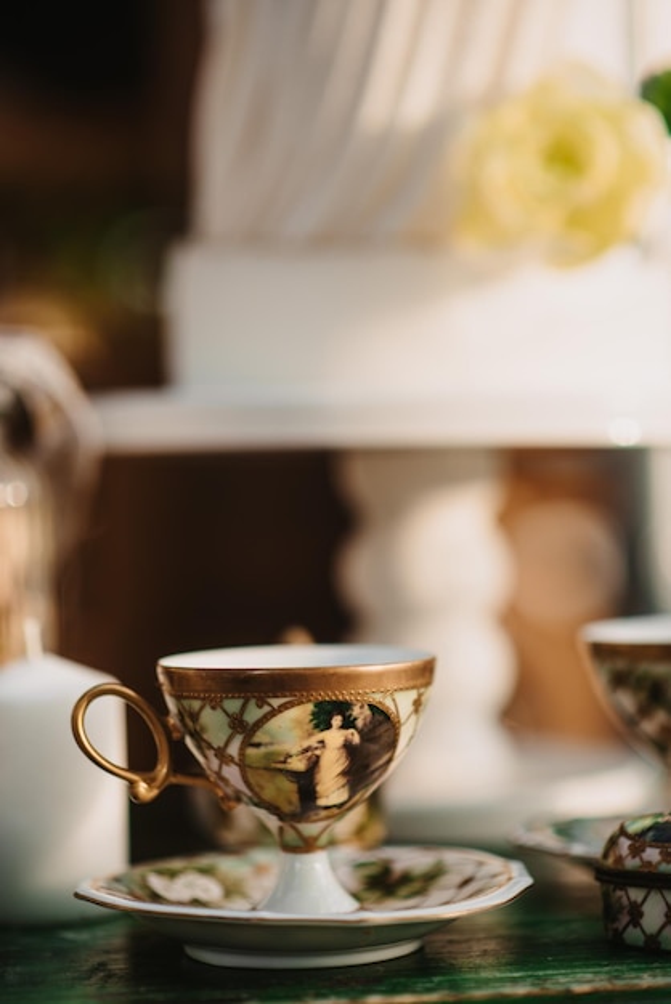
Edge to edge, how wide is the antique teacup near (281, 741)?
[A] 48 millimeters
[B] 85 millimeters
B
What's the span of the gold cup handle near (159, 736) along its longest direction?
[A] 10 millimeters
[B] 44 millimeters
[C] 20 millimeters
B
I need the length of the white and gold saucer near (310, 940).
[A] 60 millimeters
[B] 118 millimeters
B
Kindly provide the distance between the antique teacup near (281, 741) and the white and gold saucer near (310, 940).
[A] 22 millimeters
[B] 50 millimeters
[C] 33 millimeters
B
